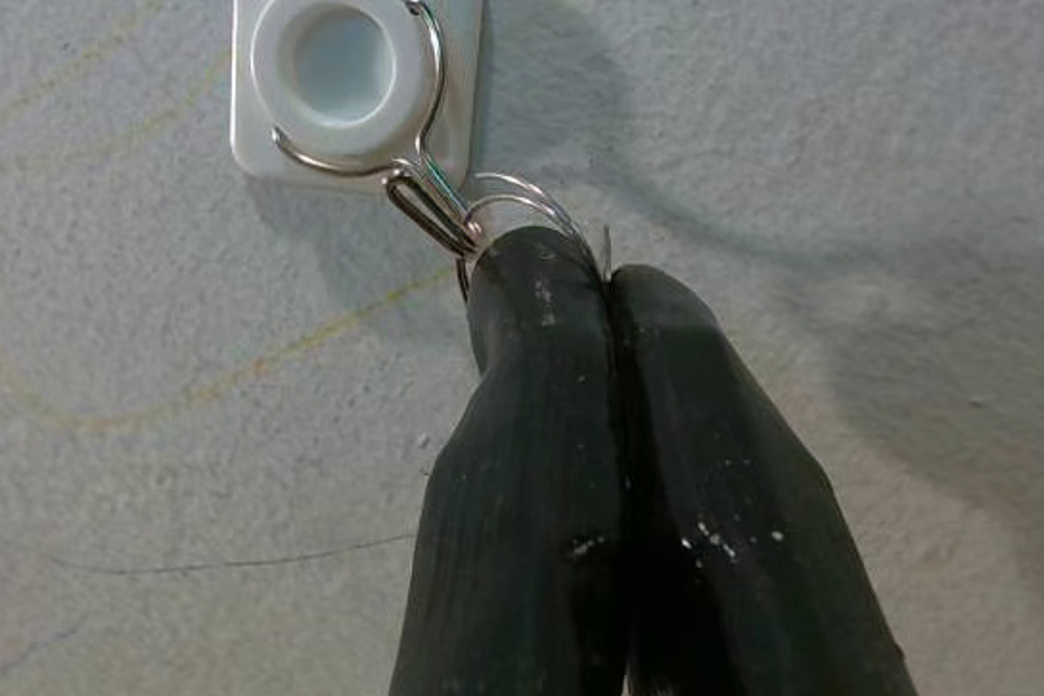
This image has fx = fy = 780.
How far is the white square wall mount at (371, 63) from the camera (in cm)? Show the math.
Physical span ≈ 4.3 cm
Opposite edges: (233, 51), (475, 72)
Span in the image = √((475 − 233)² + (72 − 51)²) = 243 px
Distance = focal length × physical span ÷ span in the image = 780 × 4.3 ÷ 243 = 13.8 cm
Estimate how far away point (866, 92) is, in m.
0.131
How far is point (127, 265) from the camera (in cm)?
15.0
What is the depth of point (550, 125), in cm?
13.6
